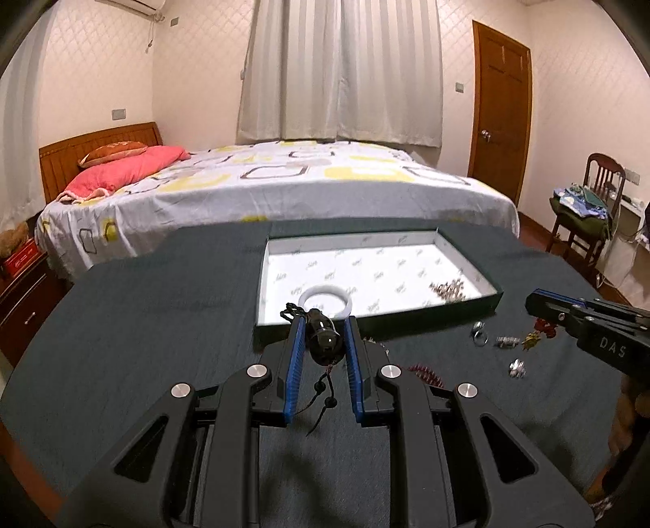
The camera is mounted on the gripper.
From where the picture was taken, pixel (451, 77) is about 1519 mm away.
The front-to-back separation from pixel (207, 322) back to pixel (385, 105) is 1335 mm.
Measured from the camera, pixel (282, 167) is 842 mm away.
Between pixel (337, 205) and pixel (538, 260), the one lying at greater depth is pixel (337, 205).
